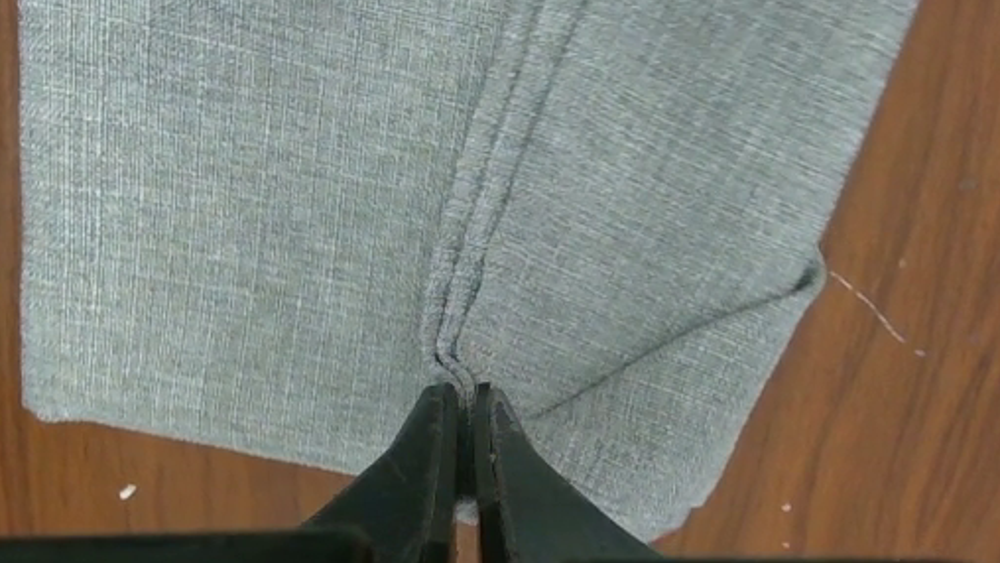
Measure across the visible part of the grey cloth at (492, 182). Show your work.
Physical span ≈ 18.1 cm
Edges: (24, 182), (841, 182)
Span in pixels = 841 - 24 = 817 px
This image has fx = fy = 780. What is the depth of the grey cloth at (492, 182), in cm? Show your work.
Depth = focal length × physical span / span in pixels = 780 × 18.1 / 817 = 17.3 cm
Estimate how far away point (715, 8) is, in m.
0.16
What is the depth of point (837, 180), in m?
0.17
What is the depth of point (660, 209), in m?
0.17
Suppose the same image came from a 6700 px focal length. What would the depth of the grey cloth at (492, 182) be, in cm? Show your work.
Depth = focal length × physical span / span in pixels = 6700 × 18.1 / 817 = 148.4 cm
